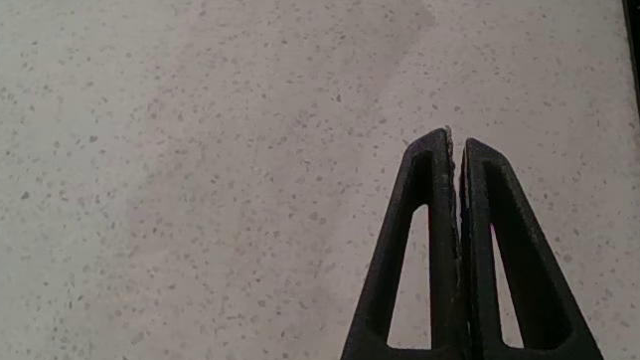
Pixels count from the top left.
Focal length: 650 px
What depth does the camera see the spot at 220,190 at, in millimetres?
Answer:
Depth: 353 mm.
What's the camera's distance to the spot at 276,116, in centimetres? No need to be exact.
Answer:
Roughly 37 cm from the viewpoint.
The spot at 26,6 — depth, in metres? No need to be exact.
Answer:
About 0.44 m.
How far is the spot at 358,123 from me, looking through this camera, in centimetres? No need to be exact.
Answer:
37 cm from the camera.
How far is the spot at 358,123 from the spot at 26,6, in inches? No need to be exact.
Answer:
Straight line: 9 in.
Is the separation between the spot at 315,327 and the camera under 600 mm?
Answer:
yes
